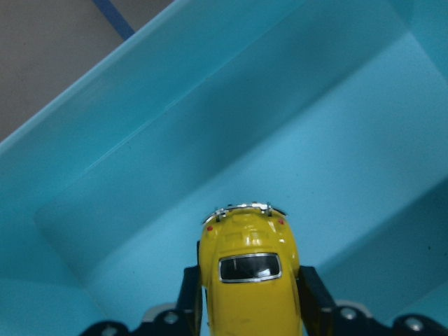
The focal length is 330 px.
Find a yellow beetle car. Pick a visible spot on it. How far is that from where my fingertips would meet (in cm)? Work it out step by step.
Where the fingertips would meet: at (249, 285), depth ≈ 16.0 cm
Yellow beetle car: at (248, 250), depth ≈ 13.8 cm
Forward = object depth - fingertip depth = 13.8 - 16.0 = -2.2 cm
Right of the fingertips ≈ -0.2 cm
Down from the fingertips ≈ -2.3 cm
Straight-line distance = sqrt(forward^2 + right^2 + down^2) = sqrt((-2.2)^2 + (-0.2)^2 + (-2.3)^2) = 3.2 cm
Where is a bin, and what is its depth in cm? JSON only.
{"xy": [305, 106], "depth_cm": 22.9}
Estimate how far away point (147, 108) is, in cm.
21.2
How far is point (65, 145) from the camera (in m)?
0.179
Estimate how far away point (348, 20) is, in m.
0.223
